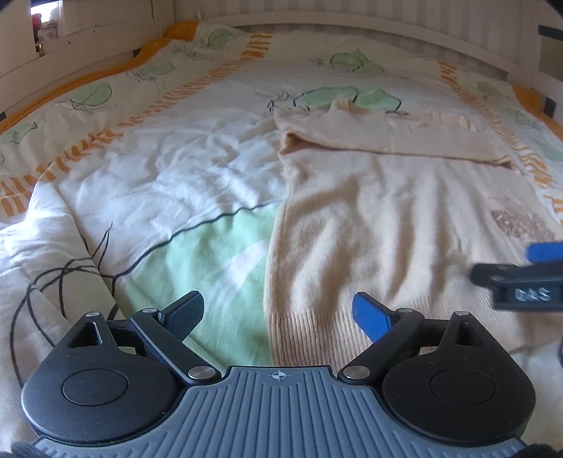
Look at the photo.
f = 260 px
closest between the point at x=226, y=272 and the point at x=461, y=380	point at x=461, y=380
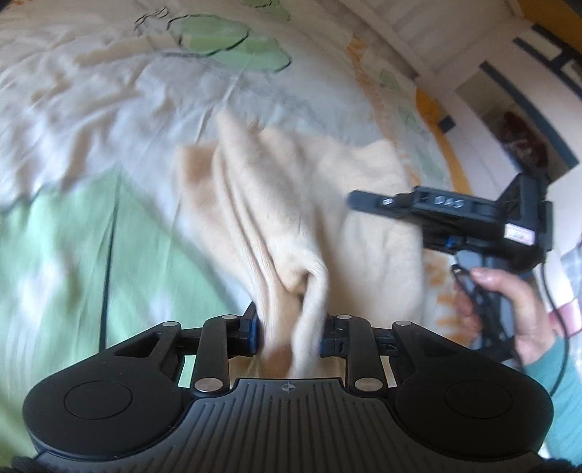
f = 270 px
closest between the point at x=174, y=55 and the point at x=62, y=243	point at x=62, y=243
